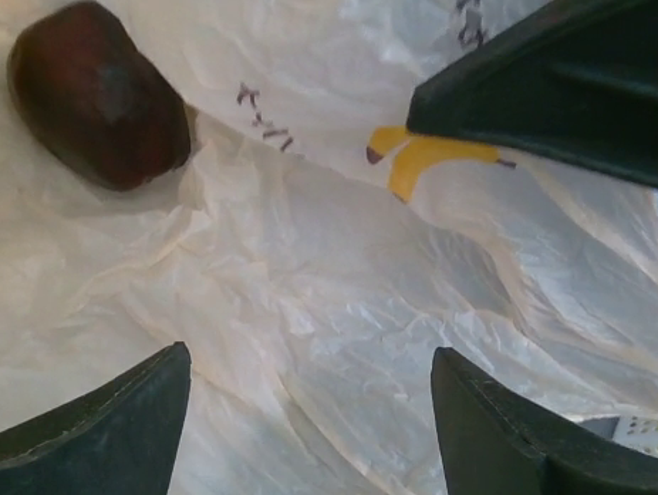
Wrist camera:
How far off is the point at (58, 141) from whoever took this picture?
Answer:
Around 10.6 inches.
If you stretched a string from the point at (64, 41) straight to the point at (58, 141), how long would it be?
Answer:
About 1.8 inches apart.
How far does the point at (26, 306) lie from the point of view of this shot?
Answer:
That's 9.9 inches.
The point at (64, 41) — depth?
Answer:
Approximately 10.3 inches.
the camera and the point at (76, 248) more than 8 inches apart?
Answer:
yes
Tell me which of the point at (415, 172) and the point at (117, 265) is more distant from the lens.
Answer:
The point at (117, 265) is more distant.
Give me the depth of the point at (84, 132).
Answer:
Roughly 10.4 inches.
